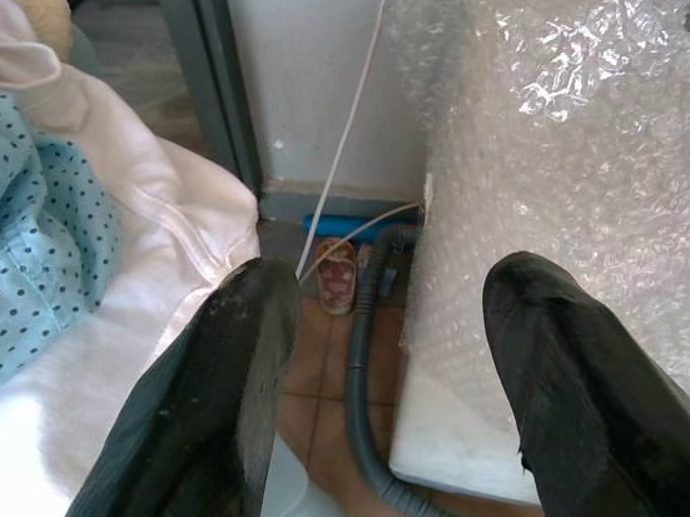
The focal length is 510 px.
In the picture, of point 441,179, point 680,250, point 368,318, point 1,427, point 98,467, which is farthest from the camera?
point 368,318

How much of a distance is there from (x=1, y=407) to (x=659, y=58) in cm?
24.0

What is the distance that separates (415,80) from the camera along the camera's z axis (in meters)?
0.231

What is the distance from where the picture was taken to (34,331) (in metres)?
0.167

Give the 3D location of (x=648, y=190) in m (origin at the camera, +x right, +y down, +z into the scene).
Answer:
(0.115, -0.026, 0.188)

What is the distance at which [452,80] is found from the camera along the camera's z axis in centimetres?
20.8

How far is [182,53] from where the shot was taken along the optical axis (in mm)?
779

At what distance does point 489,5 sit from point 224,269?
0.507 ft

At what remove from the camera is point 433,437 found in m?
0.551

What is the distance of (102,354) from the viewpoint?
0.189 metres

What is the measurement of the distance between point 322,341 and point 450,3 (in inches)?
29.89

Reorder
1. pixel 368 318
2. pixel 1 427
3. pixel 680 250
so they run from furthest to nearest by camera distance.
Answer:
pixel 368 318 → pixel 680 250 → pixel 1 427

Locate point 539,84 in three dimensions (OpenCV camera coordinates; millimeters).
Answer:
(69, -62, 177)

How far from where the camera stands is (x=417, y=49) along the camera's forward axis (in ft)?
0.706

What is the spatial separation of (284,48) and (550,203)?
69.3 centimetres

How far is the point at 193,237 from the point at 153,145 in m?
0.060

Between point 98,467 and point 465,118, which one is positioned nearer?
point 98,467

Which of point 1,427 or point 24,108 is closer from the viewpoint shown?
point 1,427

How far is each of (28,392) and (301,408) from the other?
0.709 meters

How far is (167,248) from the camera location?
0.222 metres

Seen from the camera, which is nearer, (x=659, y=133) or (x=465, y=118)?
(x=659, y=133)

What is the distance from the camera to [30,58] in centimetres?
23.9

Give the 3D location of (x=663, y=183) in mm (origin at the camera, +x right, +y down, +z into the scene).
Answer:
(118, -28, 184)
